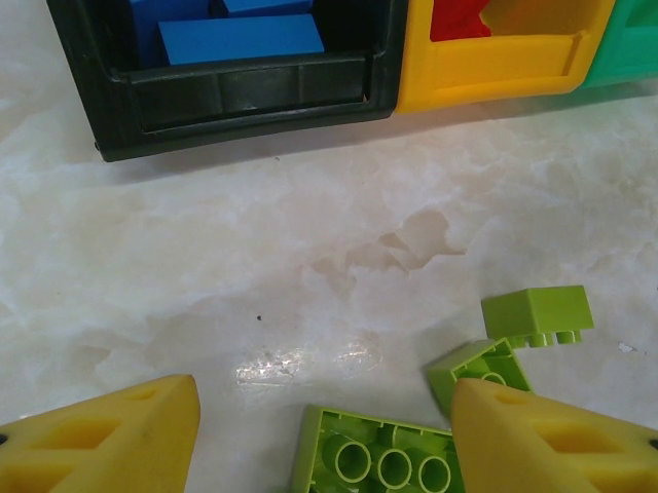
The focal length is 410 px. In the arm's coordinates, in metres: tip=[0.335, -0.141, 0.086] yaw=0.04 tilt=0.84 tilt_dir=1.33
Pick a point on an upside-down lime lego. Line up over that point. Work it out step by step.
Upside-down lime lego: pixel (375, 457)
Spot straight below the gripper: (269, 395)
Gap right in the picture ≈ 0.036 m
Gap up in the picture ≈ -0.020 m
Picture right, in the arm's axes = (cos(yaw), sin(yaw)) = (cos(0.04), sin(0.04)) = (0.999, 0.040)
Picture up, in the arm's axes = (-sin(yaw), cos(yaw)) = (-0.040, 0.999)
Move = gap right × picture right + gap up × picture up = 0.036 × (0.999, 0.040) + (-0.020) × (-0.040, 0.999) = (0.037, -0.019) m
New position = tip + move = (0.335, -0.141) + (0.037, -0.019) = (0.372, -0.160) m
Length of the move = √(0.037² + (-0.019)²) = 0.042 m
Already lined up (within 0.02 m)? 0.042 ≥ 0.02, so no
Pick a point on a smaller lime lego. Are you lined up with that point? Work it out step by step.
Smaller lime lego: pixel (475, 362)
Spot straight below the gripper: (269, 395)
Gap right in the picture ≈ 0.082 m
Gap up in the picture ≈ 0.014 m
Picture right, in the arm's axes = (cos(yaw), sin(yaw)) = (cos(0.04), sin(0.04)) = (0.999, 0.040)
Picture up, in the arm's axes = (-sin(yaw), cos(yaw)) = (-0.040, 0.999)
Move = gap right × picture right + gap up × picture up = 0.082 × (0.999, 0.040) + 0.014 × (-0.040, 0.999) = (0.081, 0.017) m
New position = tip + move = (0.335, -0.141) + (0.081, 0.017) = (0.416, -0.124) m
Length of the move = √(0.081² + 0.017²) = 0.083 m
Lined up (within 0.02 m)? 0.083 ≥ 0.02, so no
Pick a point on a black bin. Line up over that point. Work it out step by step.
Black bin: pixel (247, 92)
Spot straight below the gripper: (269, 395)
Gap right in the picture ≈ -0.022 m
Gap up in the picture ≈ 0.106 m
Picture right, in the arm's axes = (cos(yaw), sin(yaw)) = (cos(0.04), sin(0.04)) = (0.999, 0.040)
Picture up, in the arm's axes = (-sin(yaw), cos(yaw)) = (-0.040, 0.999)
Move = gap right × picture right + gap up × picture up = -0.022 × (0.999, 0.040) + 0.106 × (-0.040, 0.999) = (-0.026, 0.105) m
New position = tip + move = (0.335, -0.141) + (-0.026, 0.105) = (0.309, -0.036) m
Length of the move = √((-0.026)² + 0.105²) = 0.108 m
Already lined up (within 0.02 m)? 0.108 ≥ 0.02, so no
